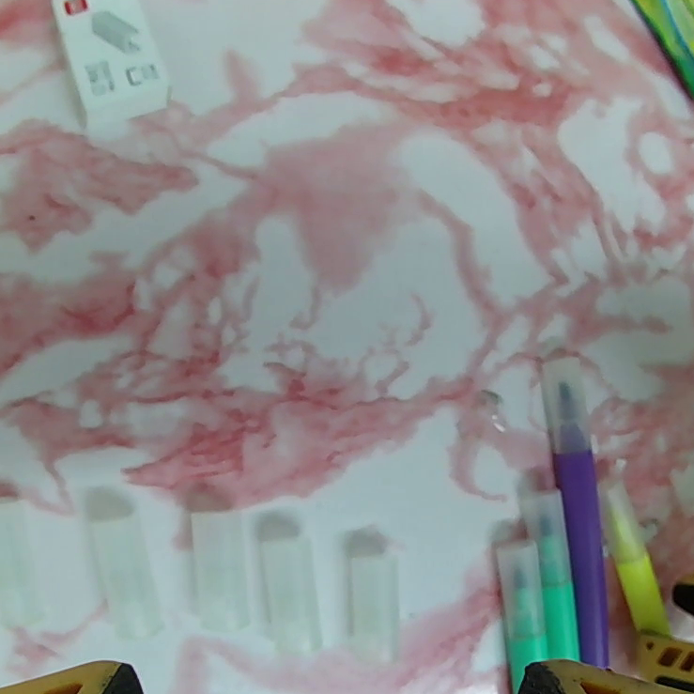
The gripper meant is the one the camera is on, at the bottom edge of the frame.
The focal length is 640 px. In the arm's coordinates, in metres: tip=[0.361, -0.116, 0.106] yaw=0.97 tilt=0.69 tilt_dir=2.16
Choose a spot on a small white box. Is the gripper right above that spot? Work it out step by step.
Small white box: at (111, 57)
Spot straight below the gripper: (197, 582)
Offset right in the picture ≈ -0.040 m
Offset up in the picture ≈ 0.166 m
Picture right, in the arm's axes = (cos(yaw), sin(yaw)) = (cos(0.97), sin(0.97)) = (0.565, 0.825)
Picture up, in the arm's axes = (-sin(yaw), cos(yaw)) = (-0.825, 0.565)
Move = offset right × picture right + offset up × picture up = -0.040 × (0.565, 0.825) + 0.166 × (-0.825, 0.565) = (-0.160, 0.061) m
Goal = tip + move = (0.361, -0.116) + (-0.160, 0.061) = (0.201, -0.055) m
Length of the move = √((-0.160)² + 0.061²) = 0.171 m
Lined up (within 0.02 m)? 0.171 ≥ 0.02, so no
